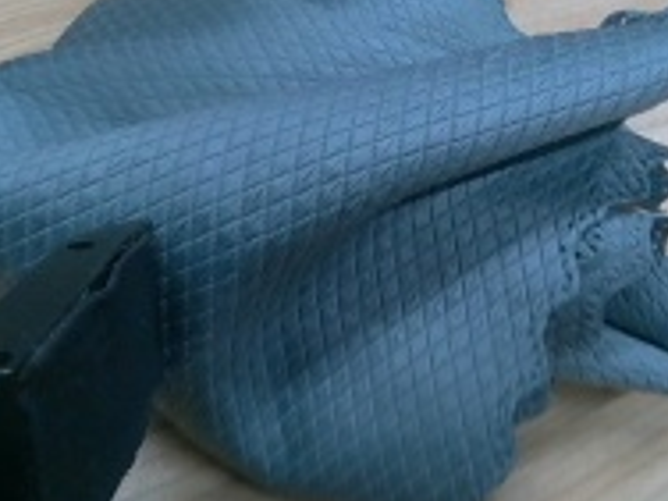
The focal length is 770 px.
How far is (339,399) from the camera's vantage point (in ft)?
0.32

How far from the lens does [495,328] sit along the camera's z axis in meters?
0.10

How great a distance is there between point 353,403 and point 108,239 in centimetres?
3.5

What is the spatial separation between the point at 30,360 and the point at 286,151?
0.04 m

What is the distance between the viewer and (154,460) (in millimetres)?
123

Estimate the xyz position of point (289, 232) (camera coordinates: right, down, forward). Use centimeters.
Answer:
(-0.5, -0.2, 9.2)

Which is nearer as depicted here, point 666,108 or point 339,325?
point 339,325

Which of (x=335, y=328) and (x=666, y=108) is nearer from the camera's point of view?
(x=335, y=328)

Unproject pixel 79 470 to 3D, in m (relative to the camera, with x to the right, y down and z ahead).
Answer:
(-0.024, 0.020, 0.073)

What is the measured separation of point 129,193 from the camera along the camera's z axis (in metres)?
0.09

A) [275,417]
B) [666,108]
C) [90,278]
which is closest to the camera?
[90,278]

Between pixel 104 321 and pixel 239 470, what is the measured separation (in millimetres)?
46

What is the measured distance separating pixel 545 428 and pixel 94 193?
0.09 metres

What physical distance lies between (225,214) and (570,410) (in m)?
0.08

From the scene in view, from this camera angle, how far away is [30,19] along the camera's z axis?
6.41 inches

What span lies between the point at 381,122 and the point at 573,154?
28 millimetres

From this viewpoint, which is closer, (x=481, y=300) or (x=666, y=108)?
(x=481, y=300)

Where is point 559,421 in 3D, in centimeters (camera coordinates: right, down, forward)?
(3.9, 3.0, 13.4)

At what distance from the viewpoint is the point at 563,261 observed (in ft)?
0.32

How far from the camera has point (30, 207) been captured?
9.4 centimetres

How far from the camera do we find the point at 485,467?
9.2 cm

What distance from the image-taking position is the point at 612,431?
135 millimetres

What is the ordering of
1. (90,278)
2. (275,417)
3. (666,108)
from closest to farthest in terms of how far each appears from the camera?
1. (90,278)
2. (275,417)
3. (666,108)
